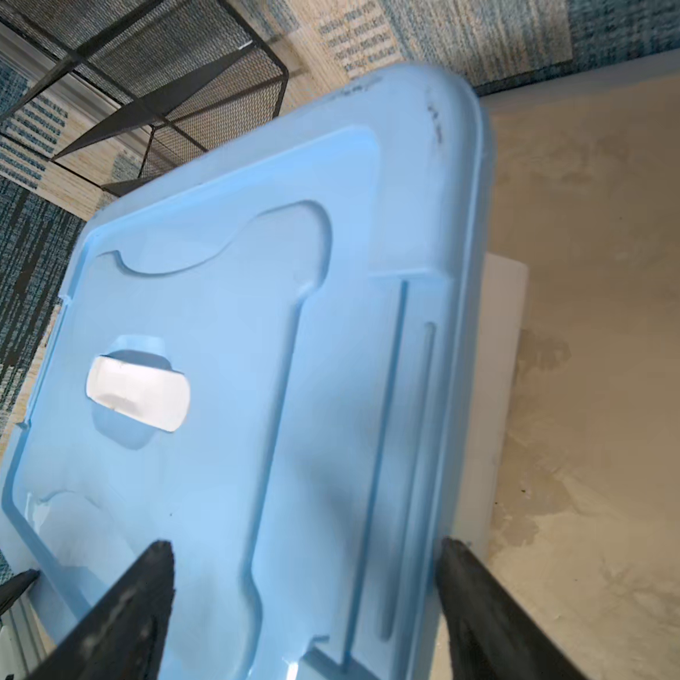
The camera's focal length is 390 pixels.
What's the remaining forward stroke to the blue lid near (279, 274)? 9.0 cm
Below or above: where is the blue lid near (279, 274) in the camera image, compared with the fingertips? above
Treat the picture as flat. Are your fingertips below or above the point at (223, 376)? below
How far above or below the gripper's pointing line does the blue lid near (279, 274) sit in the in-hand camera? 4.0 cm up
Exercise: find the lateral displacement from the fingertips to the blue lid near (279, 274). 0.9 cm left
